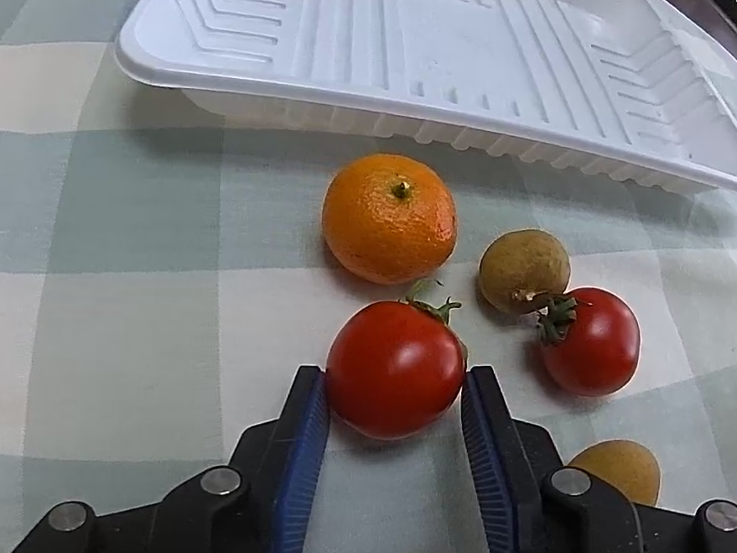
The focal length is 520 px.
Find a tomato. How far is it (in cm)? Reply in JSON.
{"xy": [589, 329], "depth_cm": 14.3}
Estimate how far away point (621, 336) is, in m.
0.143
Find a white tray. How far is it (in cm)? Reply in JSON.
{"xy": [305, 11], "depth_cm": 23.5}
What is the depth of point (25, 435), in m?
0.106
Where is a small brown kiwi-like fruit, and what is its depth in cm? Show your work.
Position in the image: (524, 268)
Endpoints: (479, 272), (569, 272)
Size in the image = 569 - 479 = 90 px
Actual size: about 2.9 cm
Depth = focal length * actual size / size in the image = 520 * 2.9 / 90 = 16.8 cm
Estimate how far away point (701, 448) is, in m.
0.158
